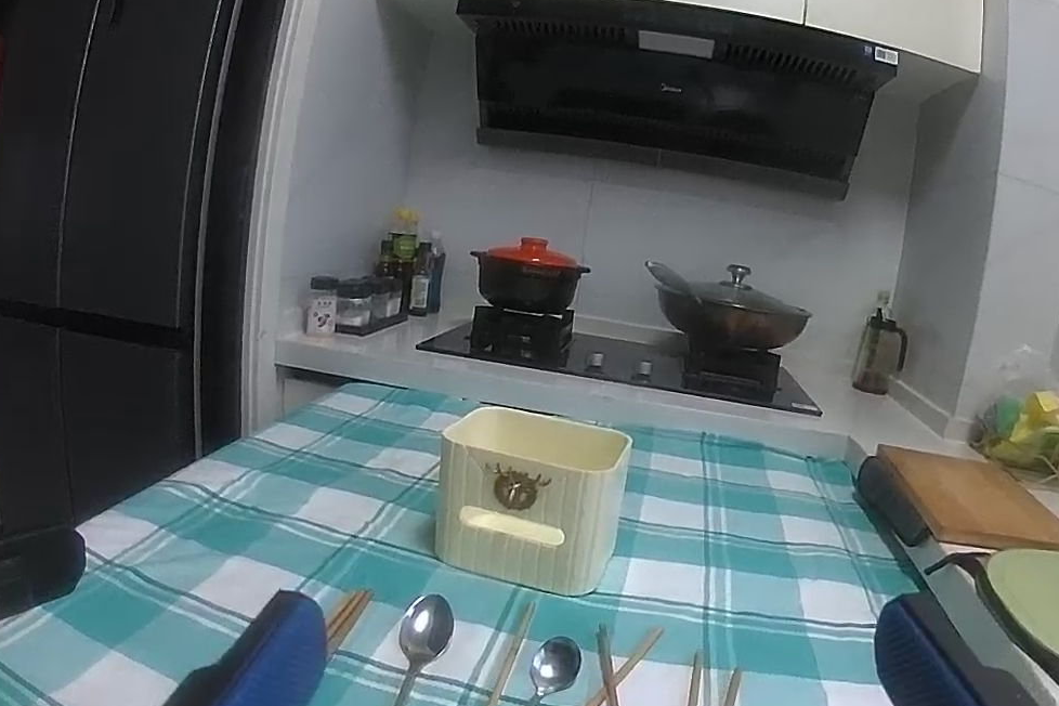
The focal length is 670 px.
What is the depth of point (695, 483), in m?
0.89
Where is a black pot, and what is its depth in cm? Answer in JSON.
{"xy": [540, 280], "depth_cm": 127.8}
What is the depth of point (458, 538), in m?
0.58
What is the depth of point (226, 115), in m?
0.95
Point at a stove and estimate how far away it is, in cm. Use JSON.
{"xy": [515, 339], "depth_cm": 130.2}
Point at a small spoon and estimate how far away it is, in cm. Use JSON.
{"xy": [426, 628], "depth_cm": 46.4}
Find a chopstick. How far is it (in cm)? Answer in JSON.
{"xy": [654, 632], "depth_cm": 53.0}
